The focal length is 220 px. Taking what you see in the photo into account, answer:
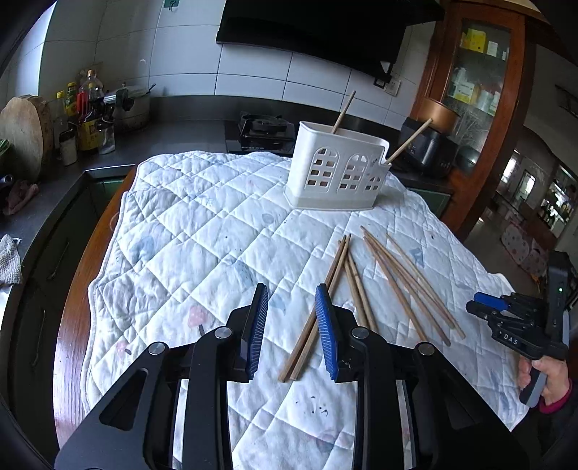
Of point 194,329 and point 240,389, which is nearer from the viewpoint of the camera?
point 240,389

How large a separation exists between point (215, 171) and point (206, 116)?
2.076 feet

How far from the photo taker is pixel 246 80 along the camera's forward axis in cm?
83.4

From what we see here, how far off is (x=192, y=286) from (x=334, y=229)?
241 mm

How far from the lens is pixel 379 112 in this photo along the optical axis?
3.653ft

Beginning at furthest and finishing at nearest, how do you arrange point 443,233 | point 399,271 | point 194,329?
point 443,233 > point 399,271 > point 194,329

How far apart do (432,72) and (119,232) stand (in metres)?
1.645

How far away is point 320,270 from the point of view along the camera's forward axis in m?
0.290

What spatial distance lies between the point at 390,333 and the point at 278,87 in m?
1.074

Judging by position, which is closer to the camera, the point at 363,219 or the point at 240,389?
the point at 240,389

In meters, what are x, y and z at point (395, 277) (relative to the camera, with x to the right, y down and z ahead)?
(0.157, 0.065, 0.307)

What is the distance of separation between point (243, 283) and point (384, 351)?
20.5 cm

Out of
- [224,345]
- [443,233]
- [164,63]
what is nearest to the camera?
[224,345]

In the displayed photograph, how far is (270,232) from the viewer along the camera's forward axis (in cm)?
32.8

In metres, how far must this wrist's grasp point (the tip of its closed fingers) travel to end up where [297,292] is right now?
0.129

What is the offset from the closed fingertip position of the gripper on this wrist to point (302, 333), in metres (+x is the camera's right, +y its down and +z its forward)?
(0.011, 0.066, 0.081)

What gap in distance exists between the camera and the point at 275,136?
75.1cm

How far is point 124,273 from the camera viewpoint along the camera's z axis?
21.2cm

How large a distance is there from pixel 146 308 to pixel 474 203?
1327mm

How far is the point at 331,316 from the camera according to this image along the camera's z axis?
0.297 feet

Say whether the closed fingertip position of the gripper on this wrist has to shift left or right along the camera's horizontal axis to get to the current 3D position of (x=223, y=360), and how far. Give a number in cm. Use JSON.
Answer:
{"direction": "left", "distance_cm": 2.3}

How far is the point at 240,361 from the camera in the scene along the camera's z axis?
0.067 meters

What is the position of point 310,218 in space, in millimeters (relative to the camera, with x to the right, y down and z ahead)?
(33, -26, 377)

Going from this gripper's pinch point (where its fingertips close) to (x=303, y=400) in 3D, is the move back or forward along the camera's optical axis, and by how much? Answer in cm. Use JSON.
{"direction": "forward", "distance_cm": 2.8}

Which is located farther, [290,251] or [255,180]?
[255,180]

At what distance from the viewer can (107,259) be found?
0.219m

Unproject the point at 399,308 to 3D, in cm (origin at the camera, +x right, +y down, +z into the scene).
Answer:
(14.3, 10.0, 26.1)
